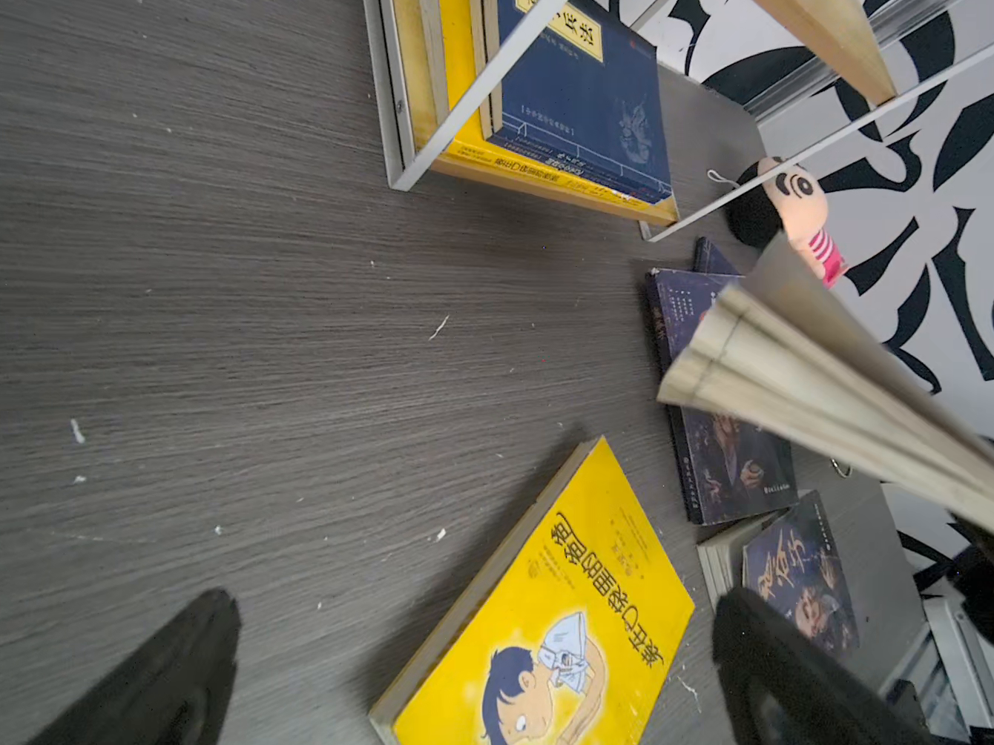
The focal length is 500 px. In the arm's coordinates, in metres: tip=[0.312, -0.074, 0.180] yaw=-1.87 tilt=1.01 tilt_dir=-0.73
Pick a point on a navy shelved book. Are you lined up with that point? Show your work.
Navy shelved book: pixel (570, 110)
Spot straight below the gripper: (259, 594)
Offset right in the picture ≈ 0.145 m
Offset up in the picture ≈ 0.283 m
Picture right, in the arm's axes = (cos(yaw), sin(yaw)) = (cos(-1.87), sin(-1.87)) = (-0.295, -0.956)
Picture up, in the arm's axes = (-sin(yaw), cos(yaw)) = (0.956, -0.295)
Move = offset right · picture right + offset up · picture up = 0.145 · (-0.295, -0.956) + 0.283 · (0.956, -0.295) = (0.228, -0.222) m
New position = tip + move = (0.312, -0.074) + (0.228, -0.222) = (0.540, -0.296) m
Distance to move = √(0.228² + (-0.222)²) = 0.318 m
Lined up (within 0.02 m)? 0.318 ≥ 0.02, so no
